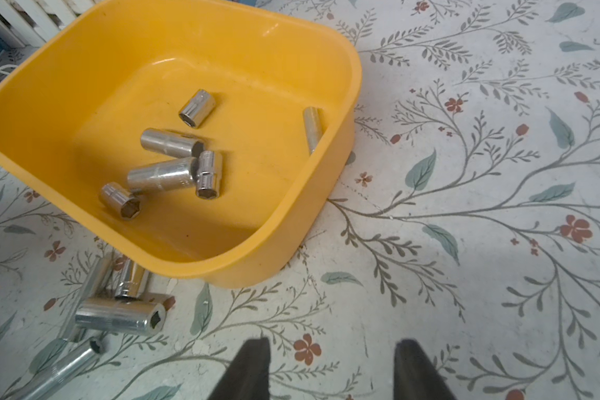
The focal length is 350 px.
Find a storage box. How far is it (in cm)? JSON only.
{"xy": [265, 234], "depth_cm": 15.7}
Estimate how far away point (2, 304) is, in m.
0.235
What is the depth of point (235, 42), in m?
0.278
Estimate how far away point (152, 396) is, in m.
0.191
